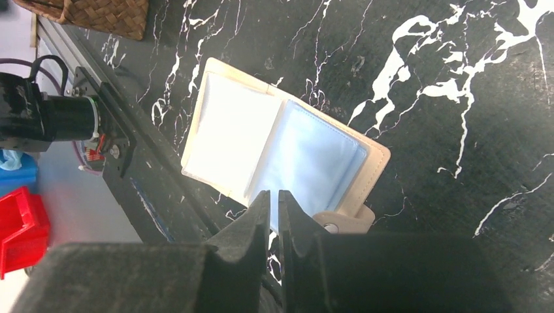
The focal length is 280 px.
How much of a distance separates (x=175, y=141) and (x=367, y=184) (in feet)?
0.707

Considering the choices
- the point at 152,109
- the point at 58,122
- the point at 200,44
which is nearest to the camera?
the point at 200,44

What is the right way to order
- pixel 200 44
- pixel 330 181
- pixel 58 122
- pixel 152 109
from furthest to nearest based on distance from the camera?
pixel 58 122 → pixel 152 109 → pixel 200 44 → pixel 330 181

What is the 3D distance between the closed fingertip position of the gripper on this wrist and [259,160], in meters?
0.078

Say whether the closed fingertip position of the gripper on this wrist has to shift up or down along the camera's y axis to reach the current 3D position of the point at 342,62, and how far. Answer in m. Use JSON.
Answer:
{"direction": "up", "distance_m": 0.081}

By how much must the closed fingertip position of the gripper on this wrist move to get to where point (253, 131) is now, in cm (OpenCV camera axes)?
(-1.1, -4.0, 7.2)

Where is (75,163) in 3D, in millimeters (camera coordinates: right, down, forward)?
(-366, 8, 508)

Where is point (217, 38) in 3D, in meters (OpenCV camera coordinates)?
(-0.054, -0.108, 0.252)

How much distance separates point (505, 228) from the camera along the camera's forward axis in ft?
0.464

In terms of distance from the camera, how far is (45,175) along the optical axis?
24.83 inches

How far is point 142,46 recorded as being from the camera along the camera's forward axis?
33.0 cm

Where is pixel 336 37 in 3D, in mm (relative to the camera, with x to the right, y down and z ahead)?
(38, -80, 185)

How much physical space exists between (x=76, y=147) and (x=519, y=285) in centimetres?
58.8

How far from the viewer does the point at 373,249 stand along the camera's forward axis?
0.033m

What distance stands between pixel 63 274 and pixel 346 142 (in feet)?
0.554

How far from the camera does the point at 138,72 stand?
13.39 inches

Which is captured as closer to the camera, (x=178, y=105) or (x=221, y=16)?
(x=221, y=16)

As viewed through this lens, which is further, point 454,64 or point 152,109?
point 152,109

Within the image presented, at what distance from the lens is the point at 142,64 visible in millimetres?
334

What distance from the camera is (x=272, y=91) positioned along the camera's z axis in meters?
0.217

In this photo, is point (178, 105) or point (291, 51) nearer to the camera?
point (291, 51)

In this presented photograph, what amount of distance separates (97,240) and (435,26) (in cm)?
55.8

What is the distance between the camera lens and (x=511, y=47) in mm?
132

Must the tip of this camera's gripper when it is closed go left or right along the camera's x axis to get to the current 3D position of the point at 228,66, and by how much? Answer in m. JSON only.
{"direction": "left", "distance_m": 0.034}

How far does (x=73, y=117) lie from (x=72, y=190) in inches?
9.28

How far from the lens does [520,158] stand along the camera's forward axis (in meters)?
0.135

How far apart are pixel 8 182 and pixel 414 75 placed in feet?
2.767
